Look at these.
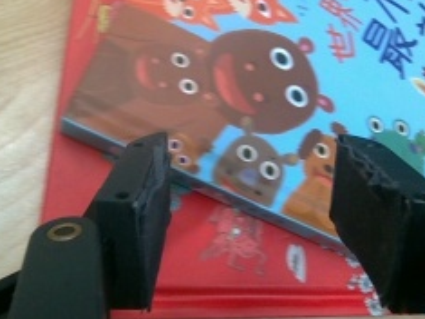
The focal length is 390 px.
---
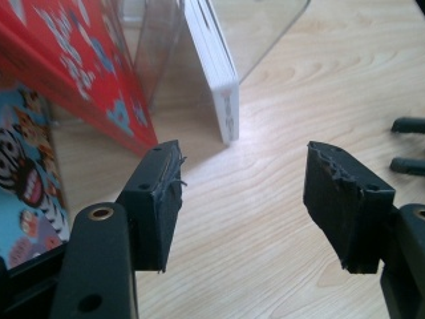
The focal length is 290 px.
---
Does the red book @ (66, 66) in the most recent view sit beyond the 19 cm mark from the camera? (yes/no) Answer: no
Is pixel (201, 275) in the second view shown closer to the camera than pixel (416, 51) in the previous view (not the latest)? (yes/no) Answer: no
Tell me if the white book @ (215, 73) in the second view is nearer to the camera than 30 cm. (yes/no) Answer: yes
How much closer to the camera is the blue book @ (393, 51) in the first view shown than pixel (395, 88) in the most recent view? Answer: 24.7 cm
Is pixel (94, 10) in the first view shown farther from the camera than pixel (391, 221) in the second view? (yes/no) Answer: yes
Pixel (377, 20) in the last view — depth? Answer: roughly 47.1 cm
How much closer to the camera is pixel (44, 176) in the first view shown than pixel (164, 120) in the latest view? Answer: 14.0 cm
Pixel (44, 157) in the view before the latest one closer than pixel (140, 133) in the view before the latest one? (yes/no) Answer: no
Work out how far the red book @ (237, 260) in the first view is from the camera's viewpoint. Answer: roughly 13.0 cm
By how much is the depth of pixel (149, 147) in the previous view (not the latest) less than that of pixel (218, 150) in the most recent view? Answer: 18.5 cm
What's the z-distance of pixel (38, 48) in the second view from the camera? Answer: roughly 10.4 cm
